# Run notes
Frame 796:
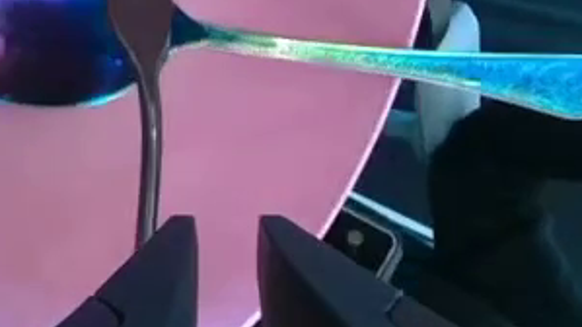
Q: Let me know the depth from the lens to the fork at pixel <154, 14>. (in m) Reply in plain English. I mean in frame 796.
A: Maybe 0.149 meters.
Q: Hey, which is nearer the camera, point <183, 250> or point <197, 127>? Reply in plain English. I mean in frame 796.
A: The nearer one is point <183, 250>.
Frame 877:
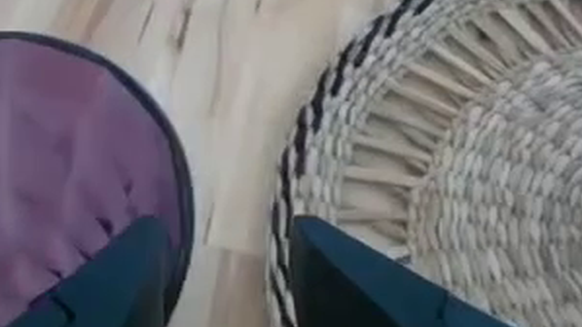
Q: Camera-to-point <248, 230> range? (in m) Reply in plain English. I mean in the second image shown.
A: Looks like 0.294 meters.
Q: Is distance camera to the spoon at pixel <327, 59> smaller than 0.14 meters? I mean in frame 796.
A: no
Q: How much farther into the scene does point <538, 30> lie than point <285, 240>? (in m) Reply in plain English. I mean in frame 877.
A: Point <538, 30> is 0.071 meters farther back.
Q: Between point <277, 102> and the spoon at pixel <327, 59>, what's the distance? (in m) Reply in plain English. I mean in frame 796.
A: approx 0.025 meters
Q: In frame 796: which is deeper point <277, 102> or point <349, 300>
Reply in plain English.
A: That's point <277, 102>.
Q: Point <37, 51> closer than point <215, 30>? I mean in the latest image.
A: yes
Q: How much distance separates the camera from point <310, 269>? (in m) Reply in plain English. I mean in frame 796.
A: Roughly 0.086 meters from the viewpoint.
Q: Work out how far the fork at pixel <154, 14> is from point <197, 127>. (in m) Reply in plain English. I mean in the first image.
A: Around 0.051 meters.
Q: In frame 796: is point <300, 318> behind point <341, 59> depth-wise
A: no
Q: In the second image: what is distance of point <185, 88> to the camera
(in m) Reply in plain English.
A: It's about 0.324 meters away.
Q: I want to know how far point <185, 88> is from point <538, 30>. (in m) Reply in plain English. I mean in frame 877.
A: They're about 0.189 meters apart.
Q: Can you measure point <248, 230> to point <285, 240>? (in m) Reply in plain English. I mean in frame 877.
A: Roughly 0.018 meters.
